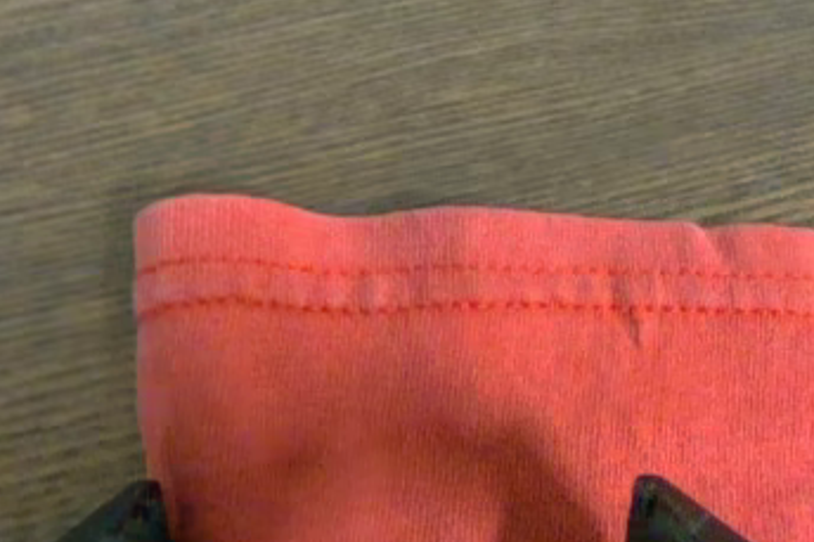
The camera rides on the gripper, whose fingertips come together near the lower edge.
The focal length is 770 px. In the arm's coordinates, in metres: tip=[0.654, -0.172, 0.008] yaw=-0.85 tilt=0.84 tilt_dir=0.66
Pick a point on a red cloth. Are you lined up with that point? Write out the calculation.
Red cloth: pixel (427, 375)
Spot straight below the gripper: (393, 521)
Gap right in the image ≈ 0.004 m
Gap up in the image ≈ 0.019 m
Image right, in the arm's axes = (cos(yaw), sin(yaw)) = (cos(-0.85), sin(-0.85)) = (0.660, -0.751)
Image up, in the arm's axes = (-sin(yaw), cos(yaw)) = (0.751, 0.660)
Move = gap right · image right + gap up · image up = 0.004 · (0.660, -0.751) + 0.019 · (0.751, 0.660) = (0.017, 0.010) m
Target = tip + move = (0.654, -0.172) + (0.017, 0.010) = (0.671, -0.162) m
Distance to move = √(0.017² + 0.010²) = 0.01972 m
Lined up (within 0.02 m)? 0.01972 < 0.02, so yes
